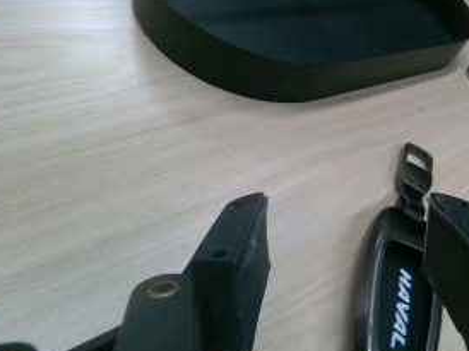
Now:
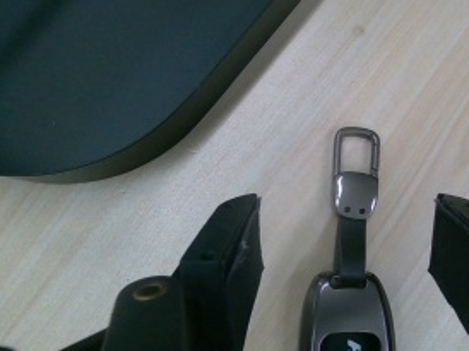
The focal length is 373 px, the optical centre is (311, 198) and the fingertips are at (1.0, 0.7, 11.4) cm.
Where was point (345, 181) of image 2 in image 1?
[411, 167]
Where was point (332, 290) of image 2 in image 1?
[398, 217]
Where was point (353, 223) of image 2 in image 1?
[413, 192]
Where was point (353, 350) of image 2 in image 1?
[404, 277]
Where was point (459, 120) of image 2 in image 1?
out of view
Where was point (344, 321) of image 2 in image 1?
[406, 235]
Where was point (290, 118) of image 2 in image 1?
[374, 126]
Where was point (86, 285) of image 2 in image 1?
[191, 143]
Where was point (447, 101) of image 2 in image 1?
out of view
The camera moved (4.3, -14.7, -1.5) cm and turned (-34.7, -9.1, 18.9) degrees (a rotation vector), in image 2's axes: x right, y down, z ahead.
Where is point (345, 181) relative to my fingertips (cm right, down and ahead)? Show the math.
Match in image 1: (411, 167)
Lens distortion: small
Corrected for the turn = (411, 167) rotated by (34.7, 9.1, -18.9) degrees = (455, -181)
Parallax in y = -181 - 181 = -362 px
Pixels from centre = -181 - 198 = -379 px
Depth = (focal length · move down - pixels from centre · move ahead) / parallax = (373 · (-14.7) - (-379) · (-1.5)) / (-362) = (-5483.1 - 568.5) / (-362) = -6051.6 / (-362) = 16.7 cm
Right of the camera = (x - centre x) · depth / focal length = (345 - 311) · 16.7 / 373 = 1.5 cm
Down from the camera = (y - centre y) · depth / focal length = (181 - 198) · 16.7 / 373 = -0.8 cm
Offset = (right, down, depth) - fingertips = (1.5, -0.8, 16.7) - (1.0, 0.7, 11.4) = (0.5, -1.5, 5.3) cm
Between the fingers? no
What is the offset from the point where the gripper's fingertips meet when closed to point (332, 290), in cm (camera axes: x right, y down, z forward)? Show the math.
Match in image 1: (398, 217)
Lens distortion: small
Corrected for the turn = (398, 217) rotated by (34.7, 9.1, -18.9) degrees = (447, -89)
Parallax in y = -89 - 290 = -379 px
Pixels from centre = -89 - 198 = -287 px
Depth = (focal length · move down - pixels from centre · move ahead) / parallax = (373 · (-14.7) - (-287) · (-1.5)) / (-379) = (-5483.1 - 430.5) / (-379) = -5913.6 / (-379) = 15.6 cm
Right of the camera = (x - centre x) · depth / focal length = (332 - 311) · 15.6 / 373 = 0.9 cm
Down from the camera = (y - centre y) · depth / focal length = (290 - 198) · 15.6 / 373 = 3.8 cm
Offset = (right, down, depth) - fingertips = (0.9, 3.8, 15.6) - (1.0, 0.7, 11.4) = (-0.1, 3.1, 4.2) cm
Between the fingers? no
